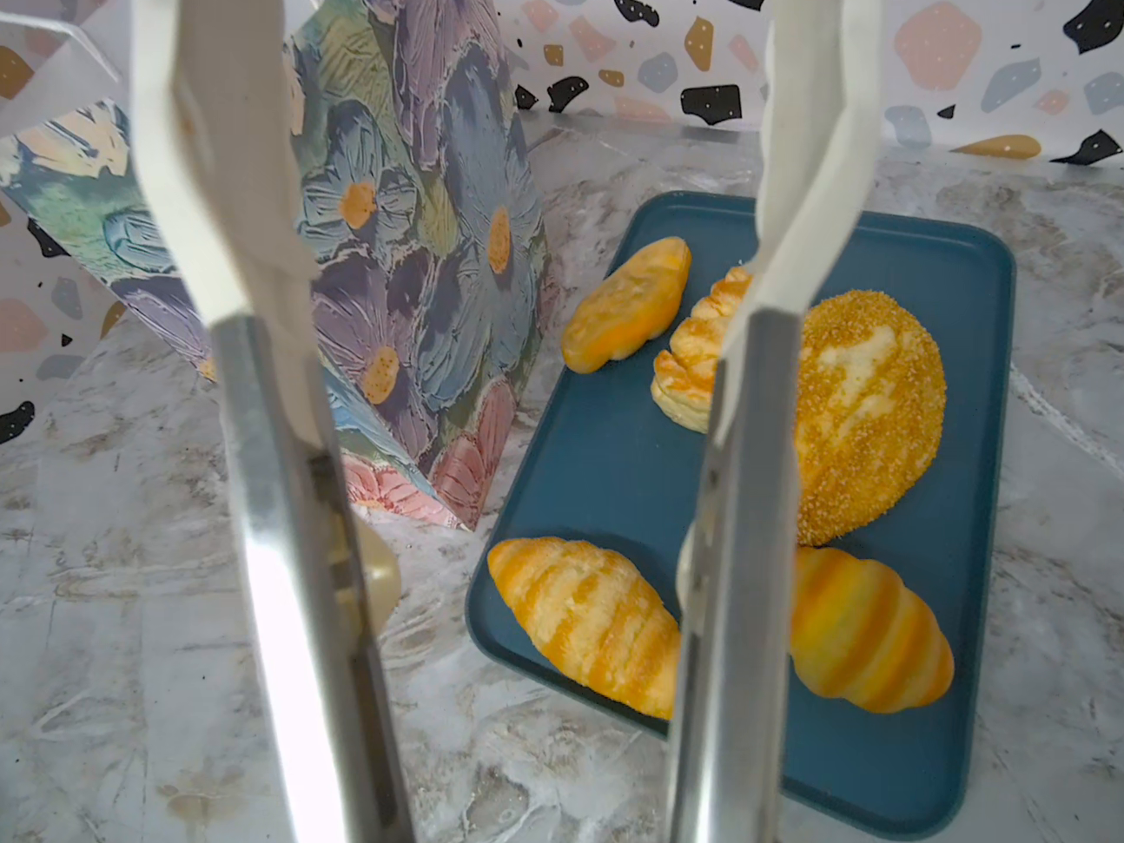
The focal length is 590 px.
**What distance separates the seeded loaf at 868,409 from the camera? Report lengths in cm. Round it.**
31 cm.

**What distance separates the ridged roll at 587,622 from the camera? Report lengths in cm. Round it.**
30 cm.

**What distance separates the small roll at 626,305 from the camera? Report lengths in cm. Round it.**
40 cm.

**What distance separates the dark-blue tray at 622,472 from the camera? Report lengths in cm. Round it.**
39 cm.

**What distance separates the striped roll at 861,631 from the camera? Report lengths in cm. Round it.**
27 cm.

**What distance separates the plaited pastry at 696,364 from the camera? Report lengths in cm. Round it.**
36 cm.

